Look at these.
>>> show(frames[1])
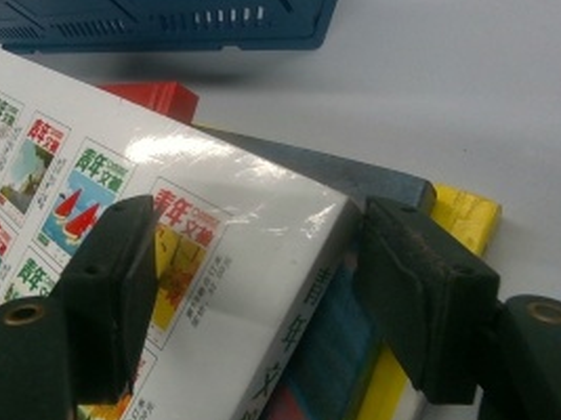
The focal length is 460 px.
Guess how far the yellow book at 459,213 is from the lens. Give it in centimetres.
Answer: 12.6
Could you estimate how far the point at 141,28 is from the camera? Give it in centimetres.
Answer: 20.7
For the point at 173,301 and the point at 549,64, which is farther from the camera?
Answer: point at 549,64
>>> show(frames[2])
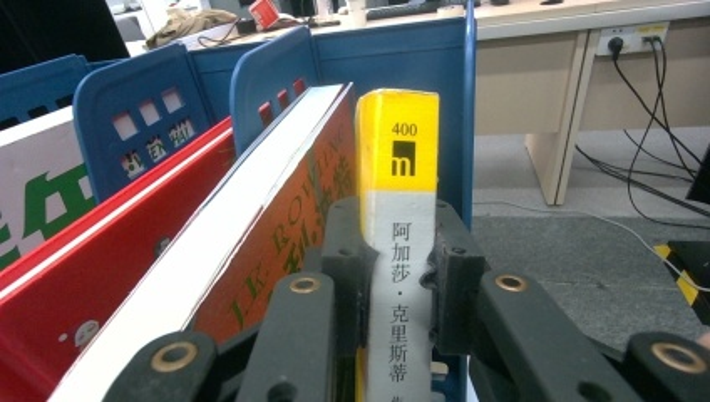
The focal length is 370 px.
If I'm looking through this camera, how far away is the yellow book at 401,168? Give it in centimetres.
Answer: 8.3
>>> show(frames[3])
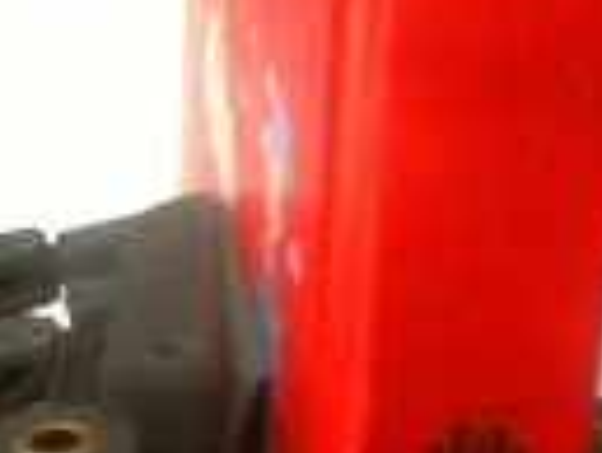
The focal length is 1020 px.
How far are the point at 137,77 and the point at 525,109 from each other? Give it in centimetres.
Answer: 36.2
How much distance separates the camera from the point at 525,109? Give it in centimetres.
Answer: 4.6
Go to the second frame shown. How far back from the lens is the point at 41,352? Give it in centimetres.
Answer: 8.5
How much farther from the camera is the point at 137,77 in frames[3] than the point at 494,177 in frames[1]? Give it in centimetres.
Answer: 25.7
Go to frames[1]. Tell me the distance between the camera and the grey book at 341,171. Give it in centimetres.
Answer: 12.2
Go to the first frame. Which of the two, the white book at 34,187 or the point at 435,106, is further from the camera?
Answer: point at 435,106
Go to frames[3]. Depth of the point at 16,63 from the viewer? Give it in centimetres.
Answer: 43.6
